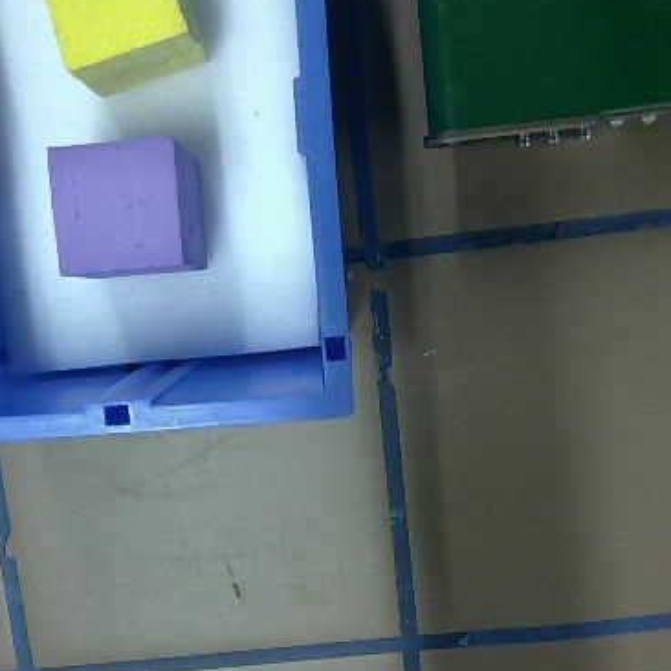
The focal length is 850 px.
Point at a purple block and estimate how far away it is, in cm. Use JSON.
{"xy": [127, 198], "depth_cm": 39.5}
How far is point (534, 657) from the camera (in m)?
0.518
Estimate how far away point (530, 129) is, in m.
0.399
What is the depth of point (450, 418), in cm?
49.6
